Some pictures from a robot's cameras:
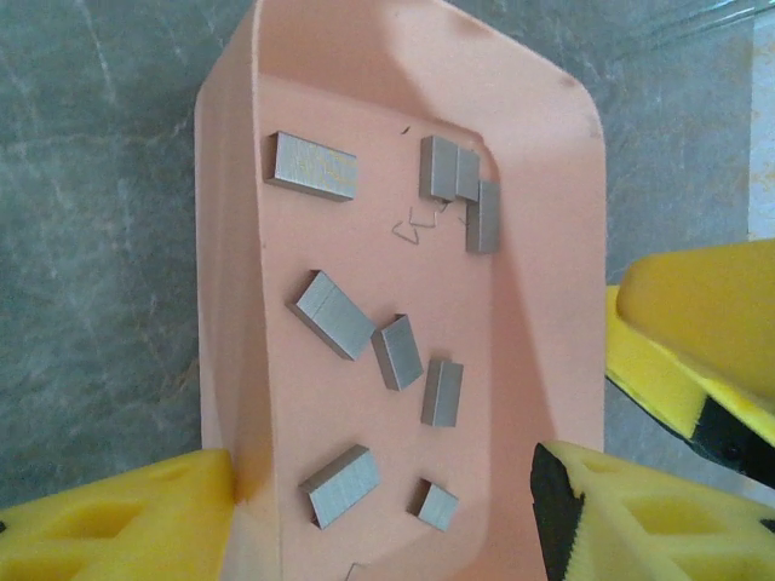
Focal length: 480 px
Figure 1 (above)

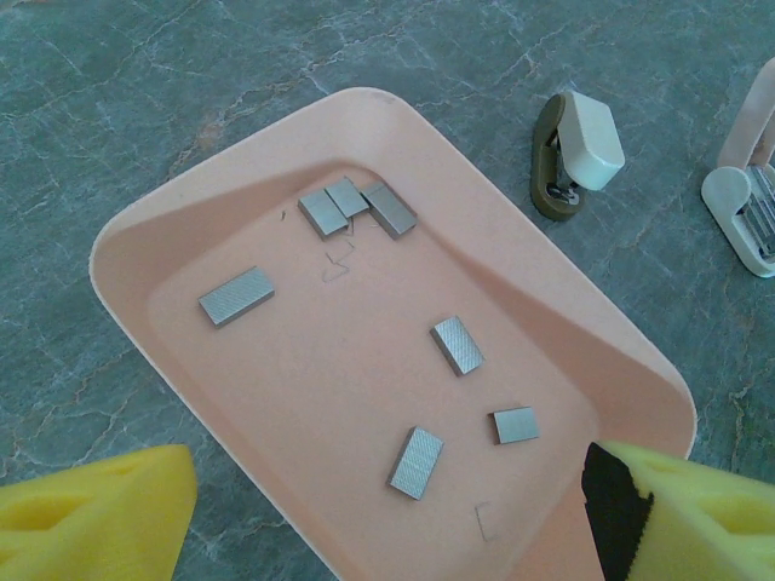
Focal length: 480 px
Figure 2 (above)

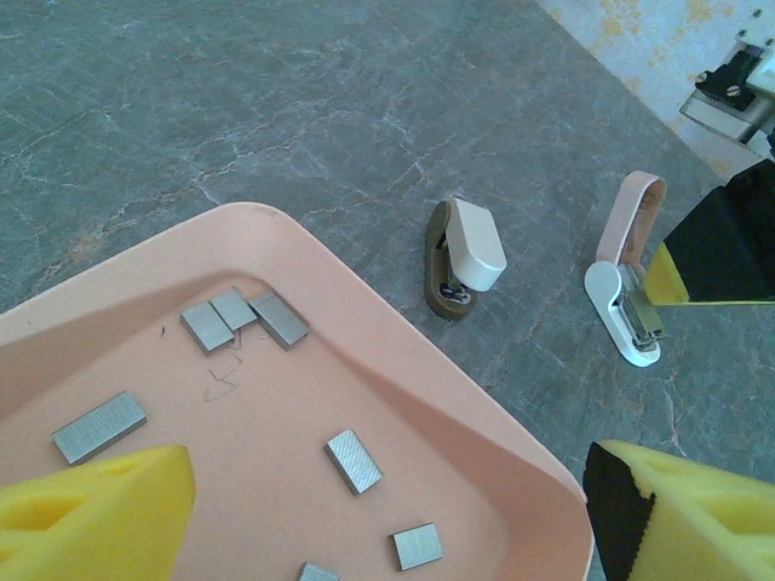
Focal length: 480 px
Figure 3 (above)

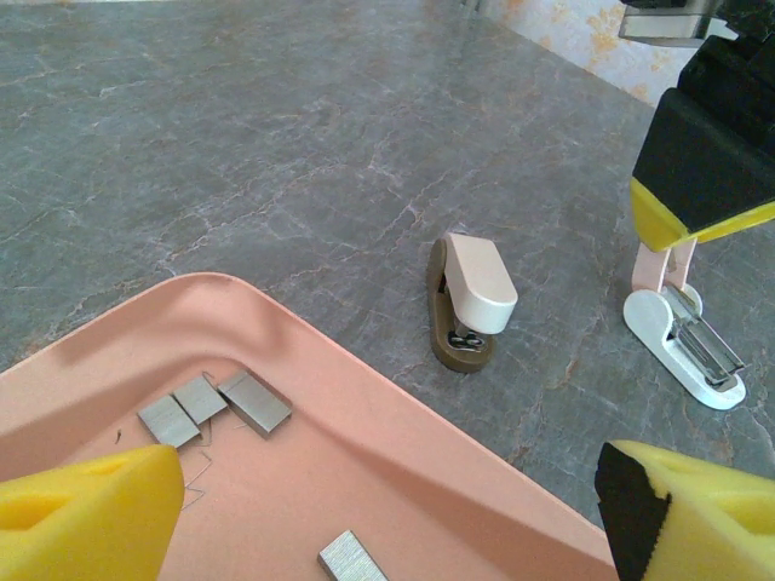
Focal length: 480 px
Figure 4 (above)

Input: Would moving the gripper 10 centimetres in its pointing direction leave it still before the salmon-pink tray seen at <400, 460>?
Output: No
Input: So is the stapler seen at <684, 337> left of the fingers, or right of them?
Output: Right
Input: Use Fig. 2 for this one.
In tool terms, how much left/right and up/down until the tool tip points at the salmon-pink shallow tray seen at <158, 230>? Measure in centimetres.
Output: 7.6 centimetres to the left, then 2.2 centimetres up
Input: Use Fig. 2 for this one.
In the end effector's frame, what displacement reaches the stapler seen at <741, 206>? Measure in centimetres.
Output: 19.6 centimetres to the right, then 0.0 centimetres up, then 19.1 centimetres forward
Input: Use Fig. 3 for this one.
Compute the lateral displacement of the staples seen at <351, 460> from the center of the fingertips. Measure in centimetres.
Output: 1.4 centimetres to the left
